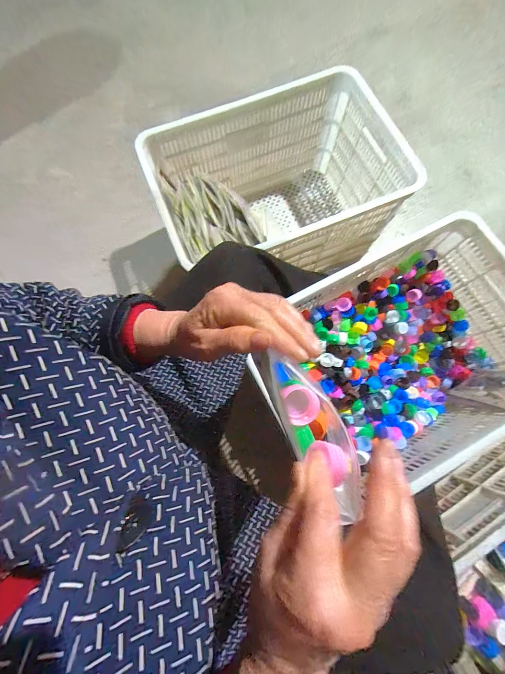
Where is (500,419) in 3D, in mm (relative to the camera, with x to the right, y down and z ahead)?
(474, 158, 520)

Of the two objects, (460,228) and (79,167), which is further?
(79,167)

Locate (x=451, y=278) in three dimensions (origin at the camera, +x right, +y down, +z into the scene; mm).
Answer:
(516, -151, 707)

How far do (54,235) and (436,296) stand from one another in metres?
1.436

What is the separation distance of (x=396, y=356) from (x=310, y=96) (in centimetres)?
73.4

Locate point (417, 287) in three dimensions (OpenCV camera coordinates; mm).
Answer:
(430, -130, 711)

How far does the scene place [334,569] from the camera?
147 millimetres

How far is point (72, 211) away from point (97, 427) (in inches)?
49.55

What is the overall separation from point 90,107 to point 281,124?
77.2cm

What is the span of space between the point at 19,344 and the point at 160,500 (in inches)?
4.90

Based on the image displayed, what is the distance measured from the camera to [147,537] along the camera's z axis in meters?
0.162

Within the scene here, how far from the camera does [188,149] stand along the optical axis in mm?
721

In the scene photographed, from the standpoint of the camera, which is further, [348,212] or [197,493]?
[348,212]

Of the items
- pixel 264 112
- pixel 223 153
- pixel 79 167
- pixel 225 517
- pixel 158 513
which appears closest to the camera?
pixel 158 513

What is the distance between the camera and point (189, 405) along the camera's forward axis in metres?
0.424

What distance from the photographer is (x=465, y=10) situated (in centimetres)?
120.2

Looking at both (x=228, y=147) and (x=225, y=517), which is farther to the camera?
(x=228, y=147)

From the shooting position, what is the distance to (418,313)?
0.740m

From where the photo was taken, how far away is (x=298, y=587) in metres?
0.145

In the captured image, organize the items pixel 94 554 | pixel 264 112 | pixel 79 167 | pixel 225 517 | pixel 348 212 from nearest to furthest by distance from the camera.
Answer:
1. pixel 94 554
2. pixel 225 517
3. pixel 348 212
4. pixel 264 112
5. pixel 79 167

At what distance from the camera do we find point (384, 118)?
2.230 feet

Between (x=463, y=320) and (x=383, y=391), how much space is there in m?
0.297

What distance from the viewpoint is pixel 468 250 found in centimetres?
63.4
